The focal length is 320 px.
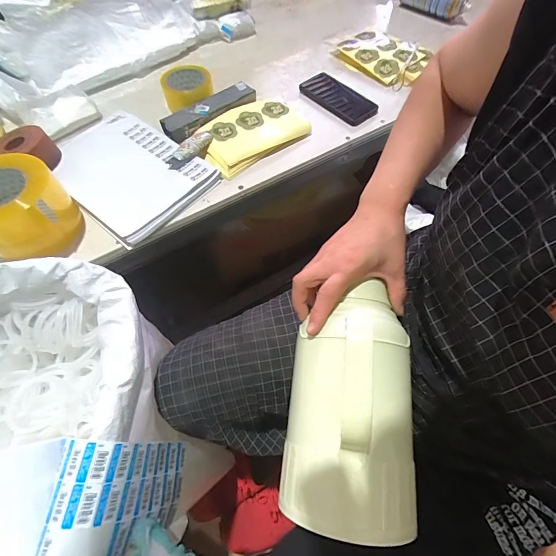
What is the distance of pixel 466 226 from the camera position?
0.278 meters

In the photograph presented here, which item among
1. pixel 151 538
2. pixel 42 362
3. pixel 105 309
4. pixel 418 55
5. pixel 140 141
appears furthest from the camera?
pixel 418 55

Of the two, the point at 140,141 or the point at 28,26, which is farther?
the point at 28,26

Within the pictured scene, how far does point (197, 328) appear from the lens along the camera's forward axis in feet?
3.419

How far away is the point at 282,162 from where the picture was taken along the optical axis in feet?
1.975

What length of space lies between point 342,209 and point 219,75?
0.531 metres

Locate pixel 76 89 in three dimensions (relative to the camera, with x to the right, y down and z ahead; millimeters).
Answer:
(-429, -403, 687)

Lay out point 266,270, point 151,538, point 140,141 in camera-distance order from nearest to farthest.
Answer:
point 151,538 < point 140,141 < point 266,270

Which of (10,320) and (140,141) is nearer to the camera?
(10,320)

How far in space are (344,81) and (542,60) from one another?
0.610 meters

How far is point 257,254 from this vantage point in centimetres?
101.2

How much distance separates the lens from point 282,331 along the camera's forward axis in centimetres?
45.0

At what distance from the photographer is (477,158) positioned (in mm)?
265

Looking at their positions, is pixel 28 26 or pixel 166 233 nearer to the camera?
pixel 166 233

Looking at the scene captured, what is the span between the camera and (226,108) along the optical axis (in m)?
0.655

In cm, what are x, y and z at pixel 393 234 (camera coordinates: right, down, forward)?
(12.9, -4.8, 36.0)

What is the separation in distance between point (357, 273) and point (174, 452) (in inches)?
13.65

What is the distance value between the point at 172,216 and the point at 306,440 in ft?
1.325

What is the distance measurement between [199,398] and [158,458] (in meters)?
0.088

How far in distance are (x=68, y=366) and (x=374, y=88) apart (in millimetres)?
793

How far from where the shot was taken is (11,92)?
0.661 metres

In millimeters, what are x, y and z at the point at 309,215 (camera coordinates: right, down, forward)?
(98, -195, 999)

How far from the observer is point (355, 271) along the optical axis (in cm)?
35.0
